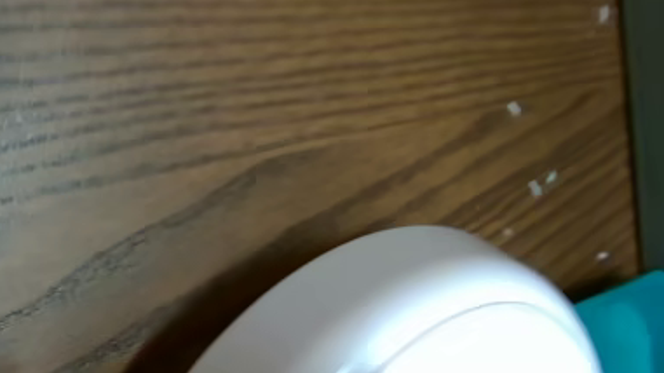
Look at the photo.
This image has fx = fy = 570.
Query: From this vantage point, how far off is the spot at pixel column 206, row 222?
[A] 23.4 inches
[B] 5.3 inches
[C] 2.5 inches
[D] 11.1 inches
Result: B
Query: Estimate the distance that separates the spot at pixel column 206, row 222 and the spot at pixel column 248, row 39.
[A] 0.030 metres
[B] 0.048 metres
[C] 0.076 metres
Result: B
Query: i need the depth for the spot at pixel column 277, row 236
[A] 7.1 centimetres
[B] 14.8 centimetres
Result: B
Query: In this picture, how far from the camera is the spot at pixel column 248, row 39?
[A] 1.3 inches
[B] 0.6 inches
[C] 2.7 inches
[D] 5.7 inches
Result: D
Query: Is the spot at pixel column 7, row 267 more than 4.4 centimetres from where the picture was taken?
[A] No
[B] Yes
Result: B
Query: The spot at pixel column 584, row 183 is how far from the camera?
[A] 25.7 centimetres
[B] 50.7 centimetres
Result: A
